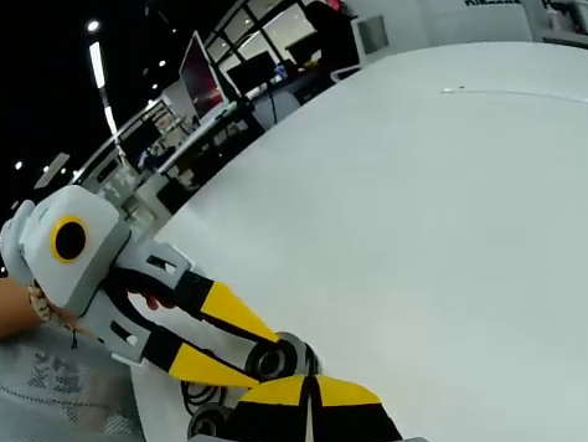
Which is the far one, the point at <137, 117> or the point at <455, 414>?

the point at <137, 117>

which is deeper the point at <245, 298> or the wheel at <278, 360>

the point at <245, 298>

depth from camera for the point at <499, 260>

11.7 centimetres

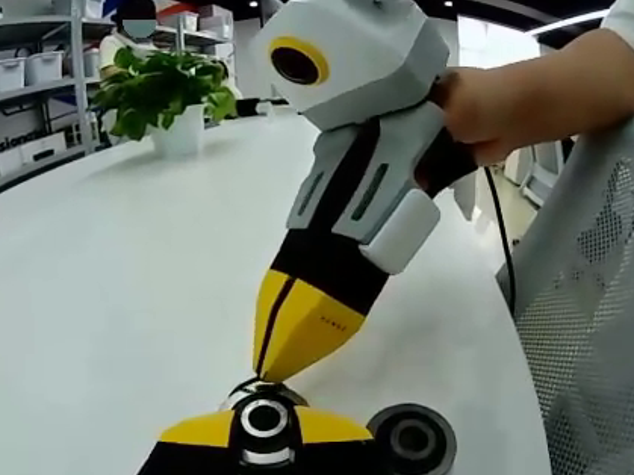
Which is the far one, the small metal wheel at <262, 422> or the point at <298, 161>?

the point at <298, 161>

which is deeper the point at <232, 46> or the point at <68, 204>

the point at <232, 46>

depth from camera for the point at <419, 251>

29.4 centimetres

